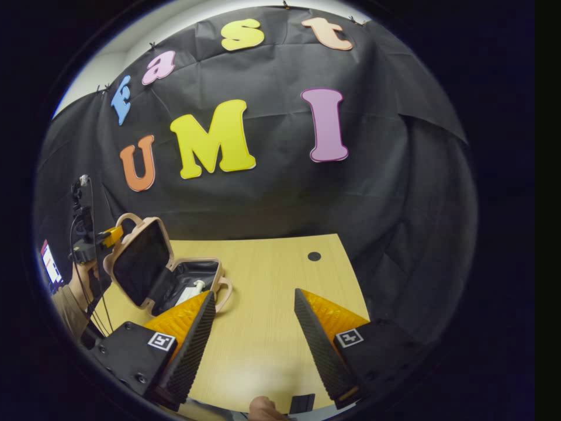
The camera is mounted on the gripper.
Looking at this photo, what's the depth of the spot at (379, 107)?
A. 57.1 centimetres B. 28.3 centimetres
A. 57.1 centimetres
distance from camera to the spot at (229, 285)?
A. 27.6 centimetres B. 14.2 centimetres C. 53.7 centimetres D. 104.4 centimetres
C. 53.7 centimetres
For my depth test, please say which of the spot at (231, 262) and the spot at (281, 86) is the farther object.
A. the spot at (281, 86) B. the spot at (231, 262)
B. the spot at (231, 262)
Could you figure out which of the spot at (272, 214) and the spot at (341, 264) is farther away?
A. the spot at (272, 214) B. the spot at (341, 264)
A. the spot at (272, 214)
